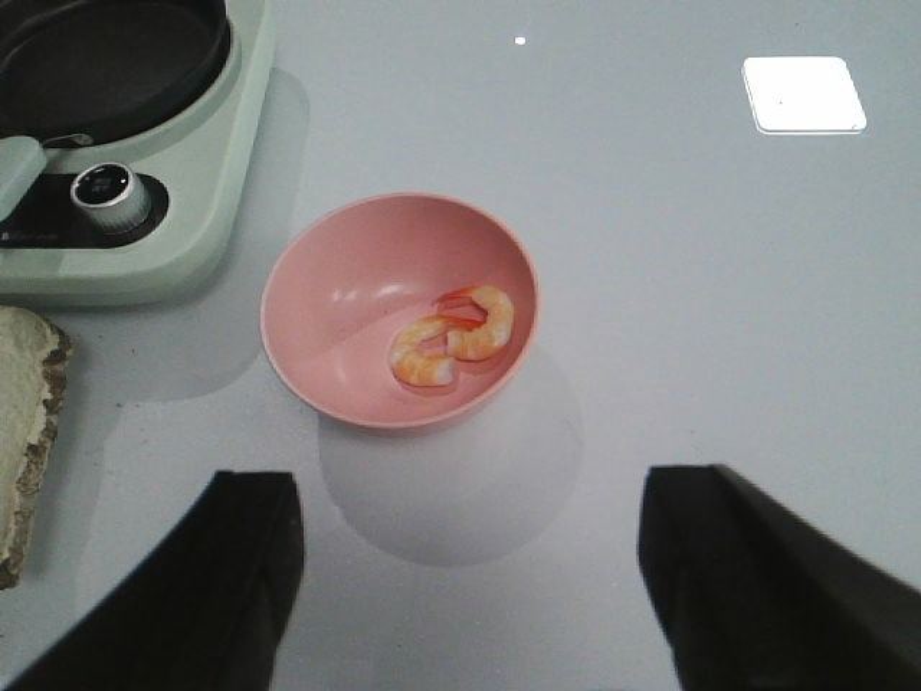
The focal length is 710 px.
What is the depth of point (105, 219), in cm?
35.5
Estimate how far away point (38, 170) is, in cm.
35.5
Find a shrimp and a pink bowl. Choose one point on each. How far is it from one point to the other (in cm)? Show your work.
Shrimp: at (471, 344), depth: about 36.5 cm
Pink bowl: at (366, 272), depth: about 38.6 cm
Gap in the image plane: about 6.9 cm
Depth gap = 38.6 - 36.5 = 2.1 cm
Total distance = sqrt(gap in the image plane^2 + depth gap^2) = sqrt(6.9^2 + 2.1^2) = 7.2 cm
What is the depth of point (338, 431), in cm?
36.8
